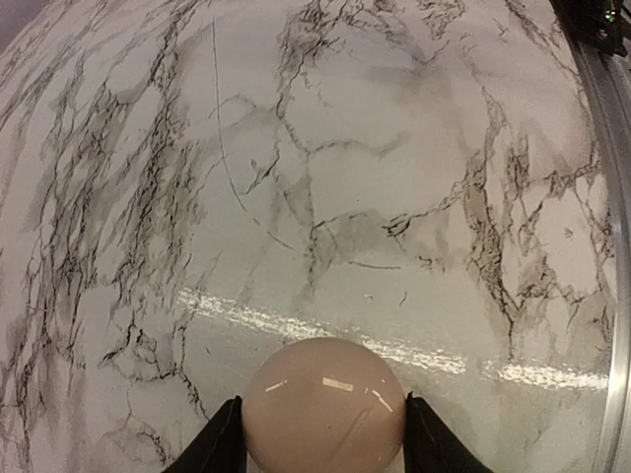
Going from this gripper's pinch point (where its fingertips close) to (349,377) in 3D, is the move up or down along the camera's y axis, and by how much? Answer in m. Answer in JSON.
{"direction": "up", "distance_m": 0.017}

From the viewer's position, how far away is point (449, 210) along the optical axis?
14.9 centimetres

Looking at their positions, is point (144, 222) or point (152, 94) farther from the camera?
point (152, 94)

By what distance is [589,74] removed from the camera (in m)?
0.182

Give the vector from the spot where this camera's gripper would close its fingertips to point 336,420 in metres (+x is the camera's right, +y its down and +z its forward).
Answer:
(0.003, -0.006, -0.013)

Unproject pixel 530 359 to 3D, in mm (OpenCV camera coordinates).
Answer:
(94, 52, 124)

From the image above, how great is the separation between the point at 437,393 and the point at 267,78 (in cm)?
19.3

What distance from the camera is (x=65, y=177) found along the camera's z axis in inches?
6.88

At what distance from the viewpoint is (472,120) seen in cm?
16.6

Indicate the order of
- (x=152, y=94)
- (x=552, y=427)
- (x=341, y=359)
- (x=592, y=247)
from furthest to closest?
(x=152, y=94) → (x=592, y=247) → (x=552, y=427) → (x=341, y=359)

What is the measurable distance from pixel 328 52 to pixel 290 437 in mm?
207

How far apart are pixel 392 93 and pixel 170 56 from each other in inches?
6.50

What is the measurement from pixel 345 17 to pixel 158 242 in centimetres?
19.8

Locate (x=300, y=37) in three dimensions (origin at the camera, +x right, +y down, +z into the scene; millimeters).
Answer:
(-15, -140, 198)

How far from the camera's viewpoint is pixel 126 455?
11.9 centimetres

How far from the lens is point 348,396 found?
0.082m

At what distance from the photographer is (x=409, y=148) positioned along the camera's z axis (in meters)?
0.162

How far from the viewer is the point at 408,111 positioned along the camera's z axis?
170 millimetres

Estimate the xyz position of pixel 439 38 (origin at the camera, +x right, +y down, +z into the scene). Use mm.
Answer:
(82, -142, 192)

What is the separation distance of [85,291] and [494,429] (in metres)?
0.212

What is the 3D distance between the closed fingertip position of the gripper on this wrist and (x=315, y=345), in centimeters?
2.4

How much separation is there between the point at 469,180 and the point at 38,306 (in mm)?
252

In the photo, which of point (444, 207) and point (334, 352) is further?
point (444, 207)

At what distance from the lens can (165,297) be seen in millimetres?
144

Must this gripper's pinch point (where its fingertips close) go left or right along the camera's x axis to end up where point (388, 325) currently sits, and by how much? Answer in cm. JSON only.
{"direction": "right", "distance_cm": 2.7}

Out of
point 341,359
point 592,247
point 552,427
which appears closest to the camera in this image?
point 341,359

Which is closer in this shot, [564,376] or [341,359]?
[341,359]
